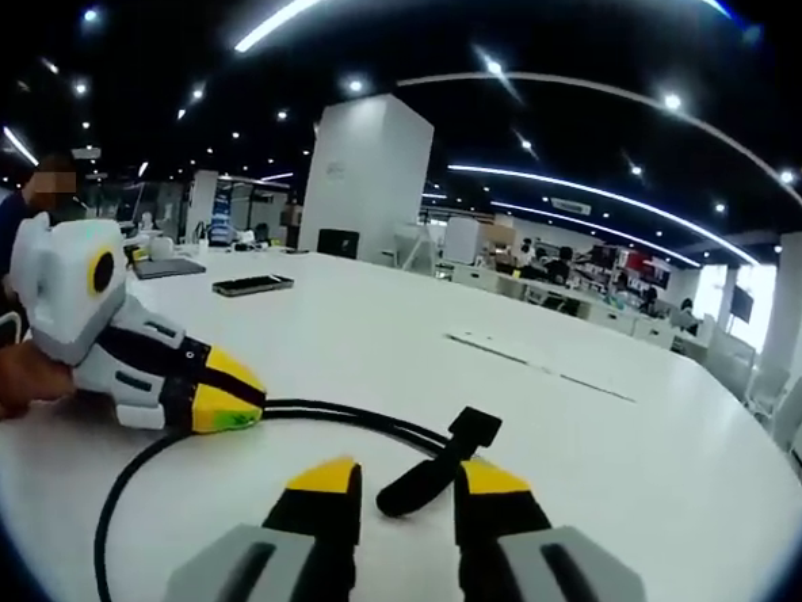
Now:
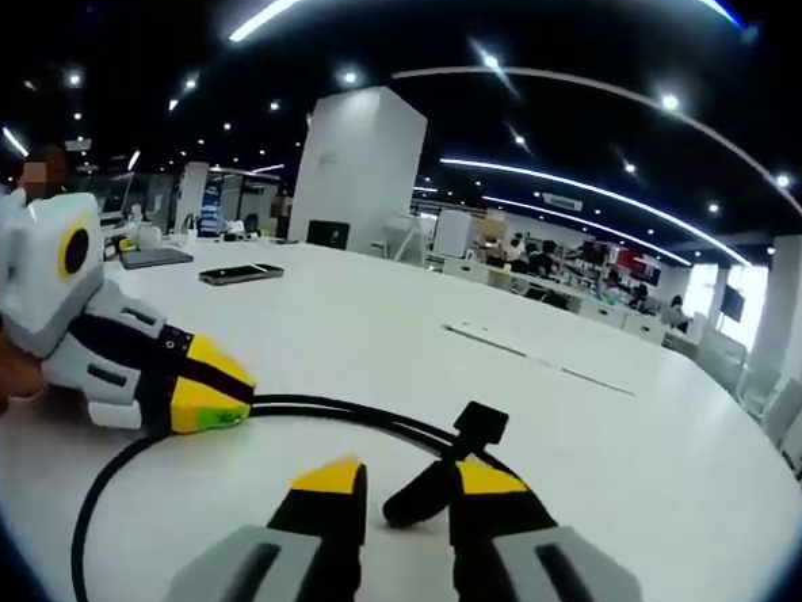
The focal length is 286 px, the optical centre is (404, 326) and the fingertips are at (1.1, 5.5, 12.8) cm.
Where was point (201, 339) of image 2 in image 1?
[218, 350]
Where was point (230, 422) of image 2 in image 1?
[245, 424]
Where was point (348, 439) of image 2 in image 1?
[351, 441]
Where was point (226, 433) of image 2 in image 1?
[240, 434]
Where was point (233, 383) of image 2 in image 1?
[247, 389]
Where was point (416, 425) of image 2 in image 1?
[413, 428]
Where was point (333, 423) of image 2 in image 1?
[338, 426]
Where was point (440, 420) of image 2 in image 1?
[437, 425]
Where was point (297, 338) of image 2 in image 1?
[306, 347]
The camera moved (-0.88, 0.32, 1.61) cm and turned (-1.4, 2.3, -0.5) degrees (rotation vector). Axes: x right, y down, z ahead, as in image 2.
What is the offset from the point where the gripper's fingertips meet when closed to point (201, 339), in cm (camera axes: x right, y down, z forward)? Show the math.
In image 1: (218, 350)
Lens distortion: too large to triangulate
Depth by eye ~ 14.2 cm
Right of the camera ~ -12.3 cm
Down from the camera ~ 0.8 cm
Offset = (right, down, depth) - fingertips = (-12.3, 0.8, 14.2) - (1.1, 5.5, 12.8) = (-13.4, -4.7, 1.4) cm
Between the fingers? no
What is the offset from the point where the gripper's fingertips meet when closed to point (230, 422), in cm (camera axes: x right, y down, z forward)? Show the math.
In image 1: (245, 424)
Lens distortion: too large to triangulate
Depth by eye ~ 13.5 cm
Right of the camera ~ -9.9 cm
Down from the camera ~ 5.5 cm
Offset = (right, down, depth) - fingertips = (-9.9, 5.5, 13.5) - (1.1, 5.5, 12.8) = (-11.0, 0.0, 0.7) cm
Between the fingers? no
